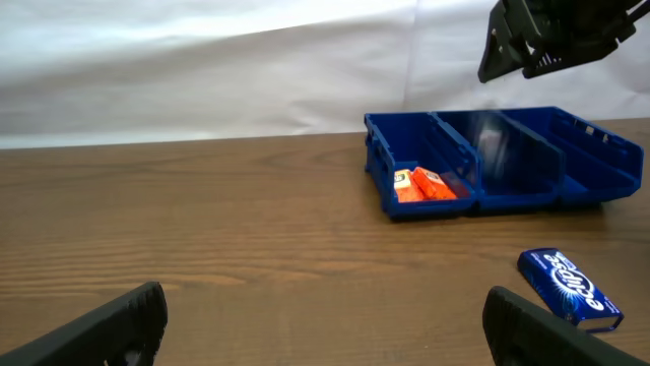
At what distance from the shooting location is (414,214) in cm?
38.5

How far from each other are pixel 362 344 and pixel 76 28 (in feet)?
1.93

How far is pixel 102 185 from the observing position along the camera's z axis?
0.47m

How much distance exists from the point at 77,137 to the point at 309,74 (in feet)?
1.40

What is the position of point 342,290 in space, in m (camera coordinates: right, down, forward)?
(0.024, 0.100, 0.310)

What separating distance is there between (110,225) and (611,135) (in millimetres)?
613

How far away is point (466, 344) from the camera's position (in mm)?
261

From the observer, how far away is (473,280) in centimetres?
31.8

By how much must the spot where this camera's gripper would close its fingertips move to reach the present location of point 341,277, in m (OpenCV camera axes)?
(0.023, 0.056, 0.228)

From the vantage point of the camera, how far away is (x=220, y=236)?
378 millimetres

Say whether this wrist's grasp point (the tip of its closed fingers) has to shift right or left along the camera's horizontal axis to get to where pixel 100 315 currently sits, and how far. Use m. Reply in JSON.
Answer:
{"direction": "left", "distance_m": 0.051}

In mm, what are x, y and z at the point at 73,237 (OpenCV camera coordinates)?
(-281, 61, 376)

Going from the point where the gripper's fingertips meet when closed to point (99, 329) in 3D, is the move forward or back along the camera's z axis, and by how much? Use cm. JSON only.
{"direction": "back", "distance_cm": 2.3}

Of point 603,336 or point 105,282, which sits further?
point 105,282

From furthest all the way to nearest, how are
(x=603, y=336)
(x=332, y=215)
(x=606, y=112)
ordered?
(x=606, y=112) > (x=332, y=215) > (x=603, y=336)

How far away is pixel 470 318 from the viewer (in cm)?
28.2

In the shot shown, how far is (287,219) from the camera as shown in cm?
40.4

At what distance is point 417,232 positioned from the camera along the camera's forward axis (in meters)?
0.38

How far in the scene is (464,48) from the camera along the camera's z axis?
542 mm

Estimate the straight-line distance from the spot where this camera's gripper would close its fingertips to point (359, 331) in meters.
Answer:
0.20

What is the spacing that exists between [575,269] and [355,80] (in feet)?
1.32

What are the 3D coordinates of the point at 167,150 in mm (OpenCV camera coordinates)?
(-261, -57, 569)

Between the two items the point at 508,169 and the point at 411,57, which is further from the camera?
the point at 411,57

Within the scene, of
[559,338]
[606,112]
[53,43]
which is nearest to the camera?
[559,338]

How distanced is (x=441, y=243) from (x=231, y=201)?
26.6cm

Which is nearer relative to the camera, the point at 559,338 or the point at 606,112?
the point at 559,338

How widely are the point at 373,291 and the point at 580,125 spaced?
36.5cm
